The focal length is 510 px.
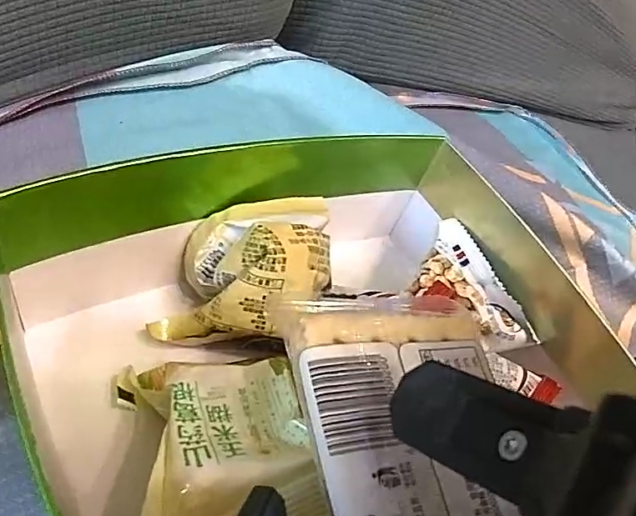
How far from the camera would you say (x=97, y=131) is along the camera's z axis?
293 millimetres

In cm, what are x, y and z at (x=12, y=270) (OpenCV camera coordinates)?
(-10.9, -0.2, 15.9)

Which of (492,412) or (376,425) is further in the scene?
(376,425)

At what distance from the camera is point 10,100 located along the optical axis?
11.04 inches

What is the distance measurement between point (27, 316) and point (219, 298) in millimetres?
81

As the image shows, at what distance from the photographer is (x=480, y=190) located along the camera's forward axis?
0.224 metres

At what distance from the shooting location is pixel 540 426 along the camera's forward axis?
0.071 meters

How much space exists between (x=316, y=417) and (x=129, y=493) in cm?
8.9

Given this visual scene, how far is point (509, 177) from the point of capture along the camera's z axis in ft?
1.068

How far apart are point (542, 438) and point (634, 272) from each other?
290 mm

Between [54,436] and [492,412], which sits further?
[54,436]

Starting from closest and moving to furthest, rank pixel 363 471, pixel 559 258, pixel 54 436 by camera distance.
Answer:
pixel 363 471
pixel 54 436
pixel 559 258

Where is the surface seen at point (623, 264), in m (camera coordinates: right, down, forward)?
(0.200, -0.003, 0.299)

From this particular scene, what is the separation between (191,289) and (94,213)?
0.062 metres

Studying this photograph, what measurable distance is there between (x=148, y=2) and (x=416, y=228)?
0.233 metres

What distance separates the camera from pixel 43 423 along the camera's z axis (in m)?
0.161

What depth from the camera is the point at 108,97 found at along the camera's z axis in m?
0.318

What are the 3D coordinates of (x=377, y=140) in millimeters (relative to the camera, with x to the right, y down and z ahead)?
(24, -52, 220)

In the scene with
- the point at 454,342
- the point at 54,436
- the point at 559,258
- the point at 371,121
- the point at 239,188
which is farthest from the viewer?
the point at 371,121

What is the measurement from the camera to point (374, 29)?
40.7cm

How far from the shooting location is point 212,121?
0.324 meters

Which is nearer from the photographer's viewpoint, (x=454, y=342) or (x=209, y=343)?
(x=454, y=342)

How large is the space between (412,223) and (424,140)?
0.050 m
